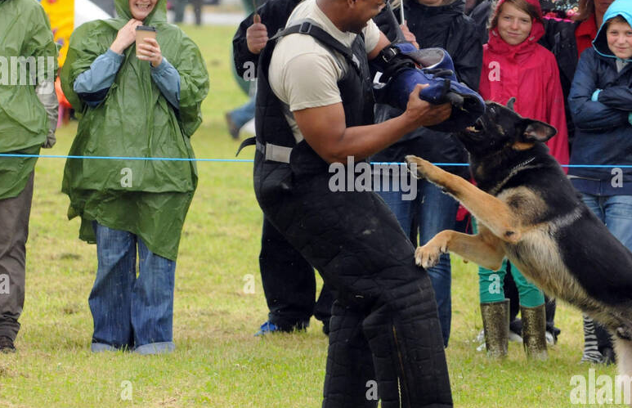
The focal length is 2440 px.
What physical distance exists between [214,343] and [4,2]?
287 centimetres

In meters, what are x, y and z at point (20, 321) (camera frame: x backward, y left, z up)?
(-16.89, 2.04, -0.81)

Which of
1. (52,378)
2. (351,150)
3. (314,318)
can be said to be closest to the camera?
(351,150)

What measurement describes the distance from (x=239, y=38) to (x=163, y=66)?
1.90m

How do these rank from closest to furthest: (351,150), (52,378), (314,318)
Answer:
(351,150) < (52,378) < (314,318)

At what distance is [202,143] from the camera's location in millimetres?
36335

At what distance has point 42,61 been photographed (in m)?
14.5

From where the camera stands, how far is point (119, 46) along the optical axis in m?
14.5

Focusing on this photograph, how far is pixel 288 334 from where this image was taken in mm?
16817

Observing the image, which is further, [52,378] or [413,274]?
[52,378]

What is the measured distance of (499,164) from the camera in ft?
38.3

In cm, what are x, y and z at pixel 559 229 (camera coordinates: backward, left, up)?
(-1127, -113, -12)

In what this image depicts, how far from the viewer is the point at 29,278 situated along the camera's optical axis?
64.9ft

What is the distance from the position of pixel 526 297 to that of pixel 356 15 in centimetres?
540

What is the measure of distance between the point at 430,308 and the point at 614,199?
437 cm

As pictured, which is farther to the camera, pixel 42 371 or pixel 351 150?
pixel 42 371

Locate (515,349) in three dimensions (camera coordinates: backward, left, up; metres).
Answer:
(-16.06, -1.31, -0.96)

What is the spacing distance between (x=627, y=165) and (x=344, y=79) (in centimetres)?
473

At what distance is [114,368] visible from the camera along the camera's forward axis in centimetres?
1405

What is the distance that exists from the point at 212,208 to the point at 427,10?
11856 mm

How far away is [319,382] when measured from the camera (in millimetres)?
13897

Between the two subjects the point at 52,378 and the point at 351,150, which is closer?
the point at 351,150

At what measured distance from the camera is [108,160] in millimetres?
14620
